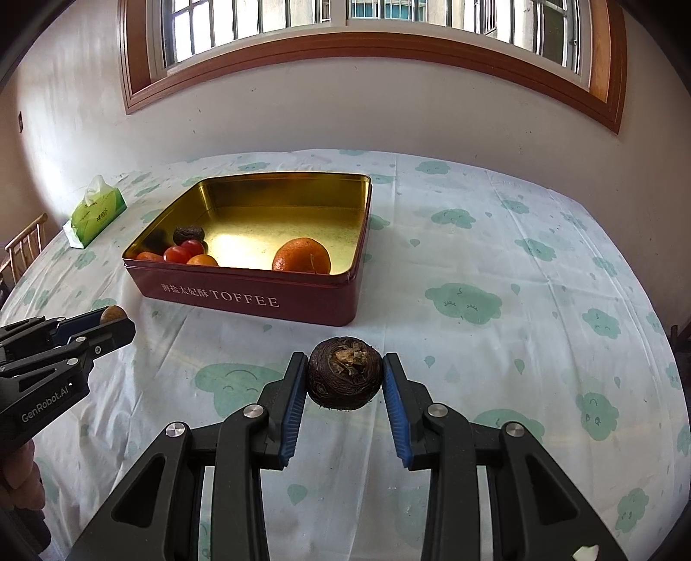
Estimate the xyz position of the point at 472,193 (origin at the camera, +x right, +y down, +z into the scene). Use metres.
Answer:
(0.206, -0.159, 0.371)

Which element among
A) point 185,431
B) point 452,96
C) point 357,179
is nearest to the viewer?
point 185,431

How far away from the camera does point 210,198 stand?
1.082 feet

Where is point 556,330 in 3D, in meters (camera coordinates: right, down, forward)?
(0.202, 0.035, 0.191)

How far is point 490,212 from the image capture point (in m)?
0.334

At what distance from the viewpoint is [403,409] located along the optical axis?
3.12 inches

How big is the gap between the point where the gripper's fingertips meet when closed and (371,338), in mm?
69

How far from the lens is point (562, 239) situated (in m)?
0.298

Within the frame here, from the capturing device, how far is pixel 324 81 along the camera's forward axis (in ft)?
1.581

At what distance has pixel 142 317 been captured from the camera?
8.18 inches

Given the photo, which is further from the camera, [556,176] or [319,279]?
[556,176]

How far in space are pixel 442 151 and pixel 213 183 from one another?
516 mm

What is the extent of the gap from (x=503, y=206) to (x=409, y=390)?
0.387m

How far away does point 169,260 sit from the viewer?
21.3cm

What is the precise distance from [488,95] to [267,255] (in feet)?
1.966

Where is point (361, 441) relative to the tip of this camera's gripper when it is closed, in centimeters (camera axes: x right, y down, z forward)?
(0.9, 5.3, 1.4)

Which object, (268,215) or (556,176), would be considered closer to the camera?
(268,215)

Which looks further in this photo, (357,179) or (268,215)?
(268,215)

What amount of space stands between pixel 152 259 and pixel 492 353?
31.6 centimetres

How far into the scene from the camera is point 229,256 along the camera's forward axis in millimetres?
266

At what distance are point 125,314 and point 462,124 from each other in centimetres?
68.8

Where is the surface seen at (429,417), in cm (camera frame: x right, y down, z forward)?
(2.6, 3.9, 7.3)

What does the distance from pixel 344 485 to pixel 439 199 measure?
36.4 centimetres

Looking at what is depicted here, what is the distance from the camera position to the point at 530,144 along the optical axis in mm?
459

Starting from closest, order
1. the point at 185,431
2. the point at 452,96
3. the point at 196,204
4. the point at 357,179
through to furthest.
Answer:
the point at 185,431 < the point at 357,179 < the point at 196,204 < the point at 452,96

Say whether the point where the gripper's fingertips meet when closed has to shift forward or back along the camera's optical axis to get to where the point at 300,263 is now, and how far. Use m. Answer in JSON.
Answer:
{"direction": "forward", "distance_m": 0.048}

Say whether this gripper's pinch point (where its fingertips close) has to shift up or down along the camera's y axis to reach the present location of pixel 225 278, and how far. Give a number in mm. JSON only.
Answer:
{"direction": "up", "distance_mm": 47}
